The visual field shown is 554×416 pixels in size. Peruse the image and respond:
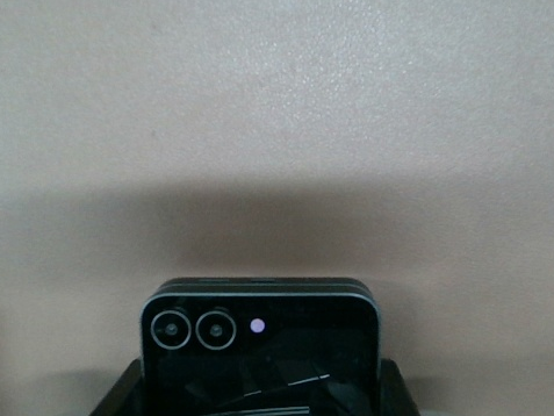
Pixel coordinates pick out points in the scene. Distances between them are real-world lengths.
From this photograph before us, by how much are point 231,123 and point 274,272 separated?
4.8 cm

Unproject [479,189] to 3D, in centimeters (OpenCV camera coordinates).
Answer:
(6.2, -0.6, 13.5)

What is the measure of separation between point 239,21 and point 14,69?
69 millimetres

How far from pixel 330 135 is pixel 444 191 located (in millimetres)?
39

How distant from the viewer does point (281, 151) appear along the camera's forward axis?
0.14m

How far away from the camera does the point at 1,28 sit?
5.31 inches

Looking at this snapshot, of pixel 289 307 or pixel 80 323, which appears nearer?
pixel 289 307

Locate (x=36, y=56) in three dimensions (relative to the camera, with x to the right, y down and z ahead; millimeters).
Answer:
(-72, -45, 136)

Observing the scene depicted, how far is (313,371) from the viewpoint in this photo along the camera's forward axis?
0.13 m

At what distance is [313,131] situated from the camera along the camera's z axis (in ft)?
0.44

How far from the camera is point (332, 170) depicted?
137 mm

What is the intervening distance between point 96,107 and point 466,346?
138mm

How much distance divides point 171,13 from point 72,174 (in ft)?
0.19

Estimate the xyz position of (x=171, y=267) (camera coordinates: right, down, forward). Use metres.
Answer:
(-0.033, 0.019, 0.143)

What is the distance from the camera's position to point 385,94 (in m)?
0.13

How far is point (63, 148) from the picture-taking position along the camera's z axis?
0.457 feet

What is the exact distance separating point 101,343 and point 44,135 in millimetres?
68

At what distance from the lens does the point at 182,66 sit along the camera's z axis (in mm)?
134

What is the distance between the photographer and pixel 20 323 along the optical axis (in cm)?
14.8
